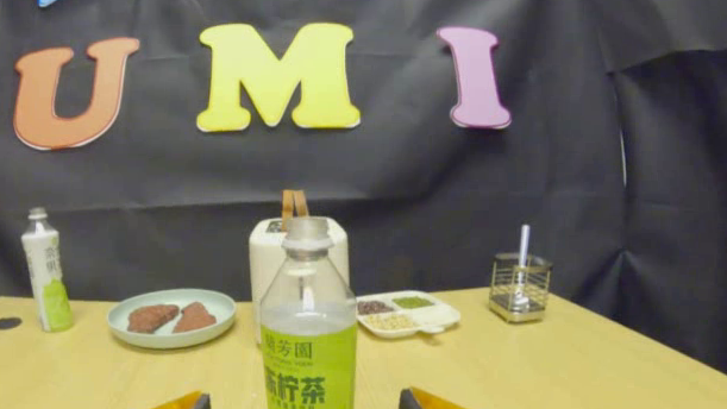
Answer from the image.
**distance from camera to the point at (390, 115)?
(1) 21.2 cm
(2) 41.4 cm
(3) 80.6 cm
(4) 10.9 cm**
3

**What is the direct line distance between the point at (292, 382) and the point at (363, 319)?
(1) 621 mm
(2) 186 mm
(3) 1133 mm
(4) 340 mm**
4

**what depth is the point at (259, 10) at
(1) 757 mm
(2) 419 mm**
1

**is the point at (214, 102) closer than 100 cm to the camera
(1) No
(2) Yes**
2

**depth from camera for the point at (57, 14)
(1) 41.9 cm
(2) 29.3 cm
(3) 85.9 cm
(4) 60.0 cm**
4

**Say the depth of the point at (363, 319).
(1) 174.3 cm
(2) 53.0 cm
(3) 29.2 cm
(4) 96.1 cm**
2

